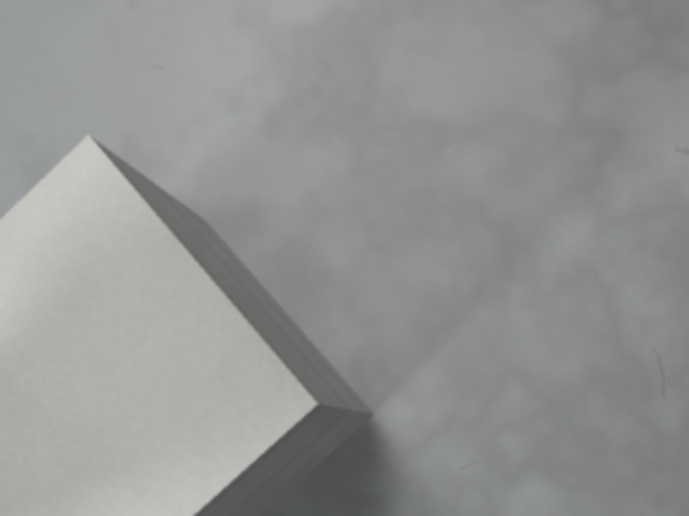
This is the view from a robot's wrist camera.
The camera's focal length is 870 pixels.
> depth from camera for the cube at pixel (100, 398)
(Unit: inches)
5.0 in
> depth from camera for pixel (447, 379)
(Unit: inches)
6.8 in
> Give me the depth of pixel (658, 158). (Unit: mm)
175 mm
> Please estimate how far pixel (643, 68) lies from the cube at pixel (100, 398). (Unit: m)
0.123 m
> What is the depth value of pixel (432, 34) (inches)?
7.4 in
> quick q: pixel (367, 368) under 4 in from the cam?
Nope
